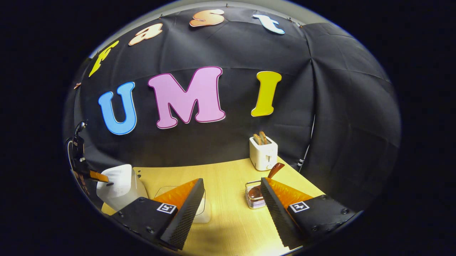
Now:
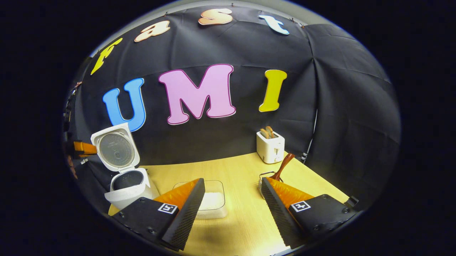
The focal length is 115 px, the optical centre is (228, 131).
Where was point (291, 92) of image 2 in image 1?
[287, 95]
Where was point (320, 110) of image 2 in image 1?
[318, 114]
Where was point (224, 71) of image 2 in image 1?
[212, 74]
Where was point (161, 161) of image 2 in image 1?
[152, 165]
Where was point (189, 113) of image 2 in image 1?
[177, 117]
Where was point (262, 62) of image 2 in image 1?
[254, 63]
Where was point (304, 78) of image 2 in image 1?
[301, 80]
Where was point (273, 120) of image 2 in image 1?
[267, 125]
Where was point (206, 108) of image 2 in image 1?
[195, 113]
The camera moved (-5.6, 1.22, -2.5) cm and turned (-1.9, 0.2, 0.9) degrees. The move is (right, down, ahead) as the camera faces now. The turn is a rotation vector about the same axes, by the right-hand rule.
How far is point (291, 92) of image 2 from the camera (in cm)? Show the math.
Match in image 1: (287, 95)
Lens distortion: too large to triangulate
Depth by eye ~ 61.8 cm
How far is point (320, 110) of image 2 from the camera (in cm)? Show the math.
Match in image 1: (318, 114)
Lens distortion: too large to triangulate
Depth by eye ~ 56.9 cm
